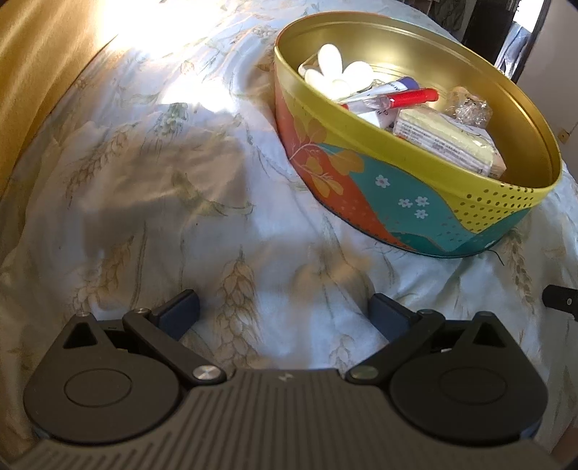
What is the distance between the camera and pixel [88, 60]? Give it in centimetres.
Maybe 24 centimetres.
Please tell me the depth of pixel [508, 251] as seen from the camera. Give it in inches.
Looks like 7 inches.
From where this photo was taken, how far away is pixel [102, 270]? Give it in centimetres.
Estimated at 14 centimetres.
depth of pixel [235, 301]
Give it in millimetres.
Roughly 143 millimetres from the viewpoint.
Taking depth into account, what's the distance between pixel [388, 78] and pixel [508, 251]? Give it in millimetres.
Around 240 millimetres.
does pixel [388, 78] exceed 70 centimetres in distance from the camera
no
